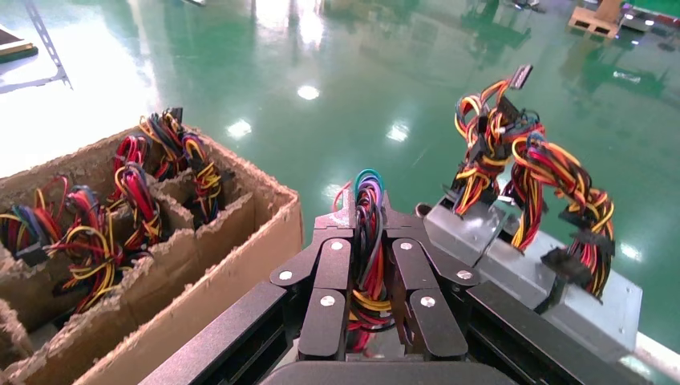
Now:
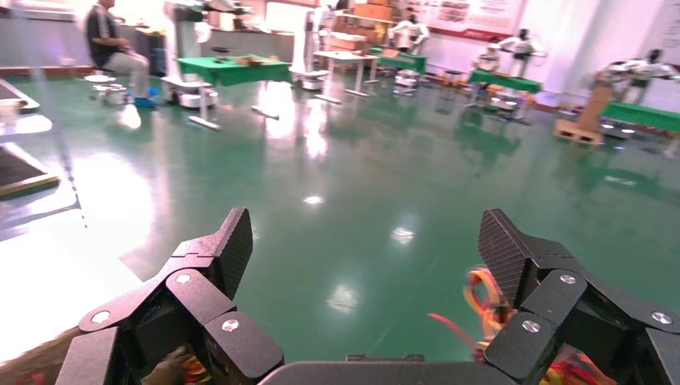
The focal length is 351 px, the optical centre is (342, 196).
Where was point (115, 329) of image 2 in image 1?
on the gripper
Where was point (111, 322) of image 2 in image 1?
on the gripper
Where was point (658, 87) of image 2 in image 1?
out of view
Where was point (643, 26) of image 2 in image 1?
out of view
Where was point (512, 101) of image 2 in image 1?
out of view
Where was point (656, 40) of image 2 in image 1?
out of view
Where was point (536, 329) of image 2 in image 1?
on the gripper
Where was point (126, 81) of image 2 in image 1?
out of view
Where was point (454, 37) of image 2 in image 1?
out of view
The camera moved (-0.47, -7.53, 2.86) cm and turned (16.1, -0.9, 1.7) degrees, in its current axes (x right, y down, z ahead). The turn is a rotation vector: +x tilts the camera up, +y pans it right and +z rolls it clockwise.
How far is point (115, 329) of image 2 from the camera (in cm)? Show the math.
Match in image 1: it moves with the camera, so can't triangulate
Depth by eye: about 8.1 cm
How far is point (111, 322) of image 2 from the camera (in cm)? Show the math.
Match in image 1: it moves with the camera, so can't triangulate
Depth by eye: about 8.3 cm
